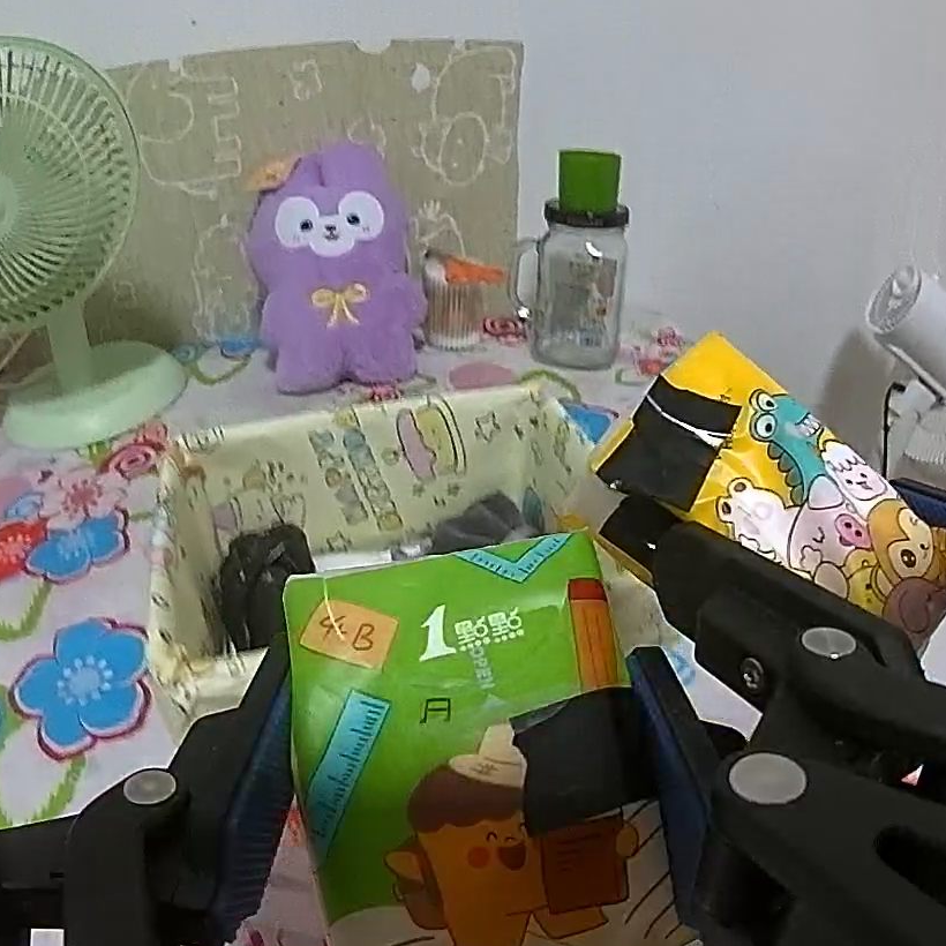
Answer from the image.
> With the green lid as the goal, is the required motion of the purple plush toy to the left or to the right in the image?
right
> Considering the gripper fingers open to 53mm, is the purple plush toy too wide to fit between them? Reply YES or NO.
YES
